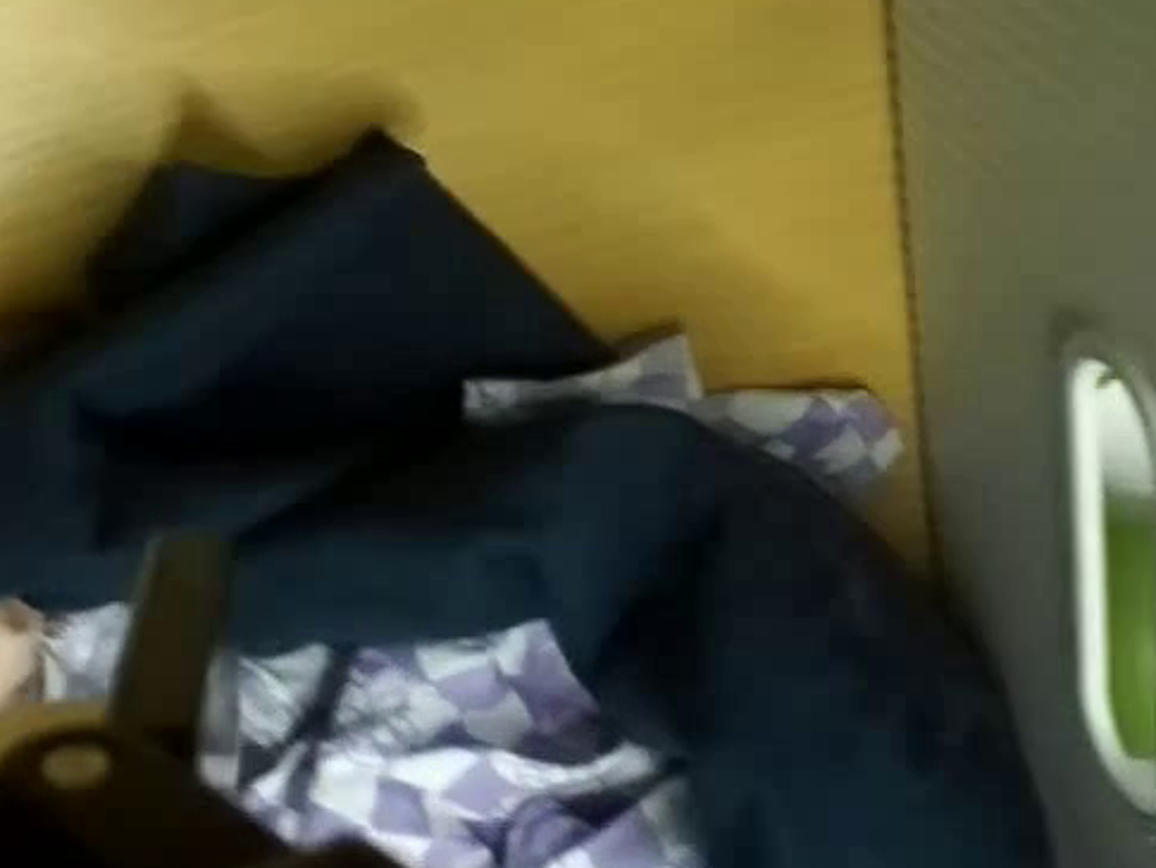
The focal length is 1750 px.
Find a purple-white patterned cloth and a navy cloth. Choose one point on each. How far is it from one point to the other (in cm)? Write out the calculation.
Purple-white patterned cloth: pixel (437, 749), depth: about 37.4 cm
Navy cloth: pixel (234, 411), depth: about 36.6 cm
Offset across the image: about 8.4 cm
Depth offset = 37.4 - 36.6 = 0.8 cm
Straight-line distance = sqrt(offset across the image^2 + depth offset^2) = sqrt(8.4^2 + 0.8^2) = 8.4 cm
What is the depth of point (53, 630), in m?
0.393
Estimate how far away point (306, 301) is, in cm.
36.2
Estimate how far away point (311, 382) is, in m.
0.371
